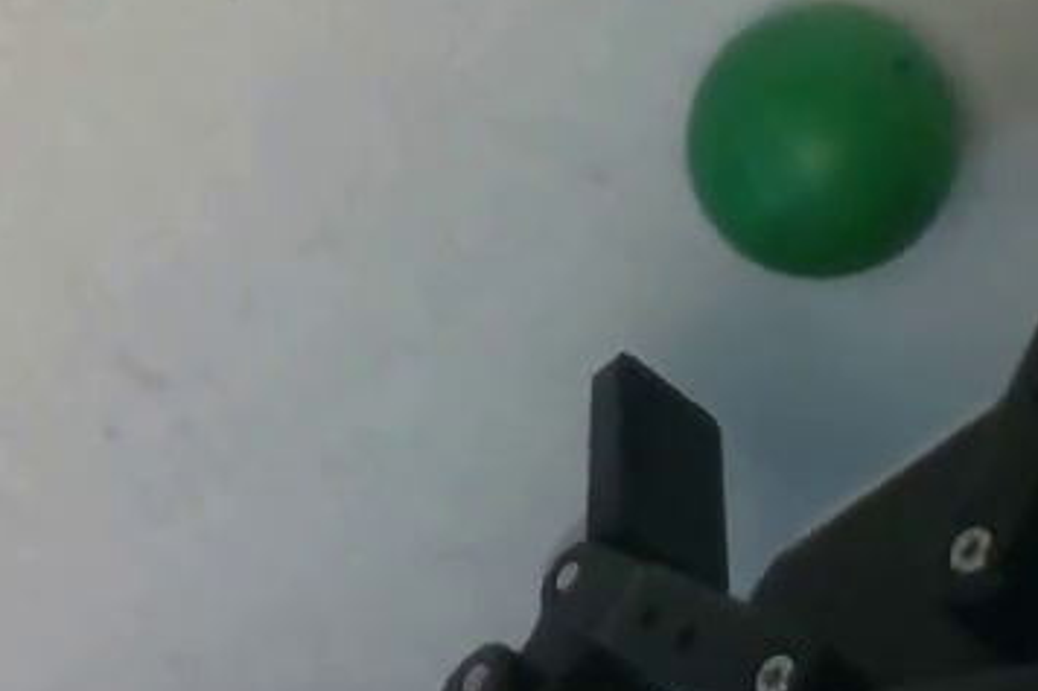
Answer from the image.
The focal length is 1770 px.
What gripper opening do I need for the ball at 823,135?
1.7 inches
